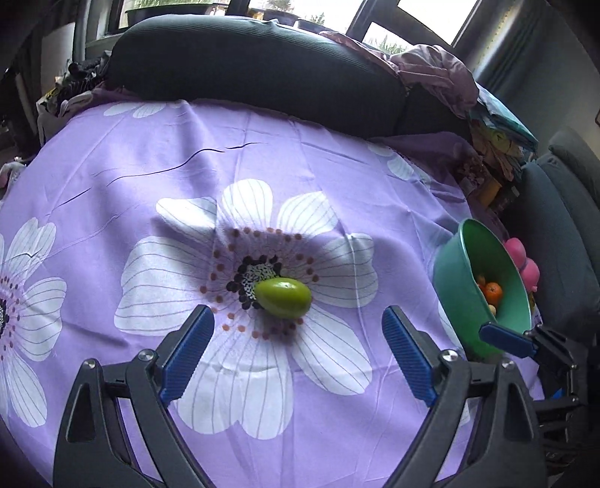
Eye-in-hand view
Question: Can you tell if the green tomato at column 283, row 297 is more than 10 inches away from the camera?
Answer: no

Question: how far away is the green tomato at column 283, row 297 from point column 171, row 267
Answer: approximately 9.2 centimetres

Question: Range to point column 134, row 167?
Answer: approximately 21.6 centimetres

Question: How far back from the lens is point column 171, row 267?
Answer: approximately 16.0 centimetres

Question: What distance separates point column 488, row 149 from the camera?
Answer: approximately 52.2 centimetres

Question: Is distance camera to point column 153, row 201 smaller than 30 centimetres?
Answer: yes

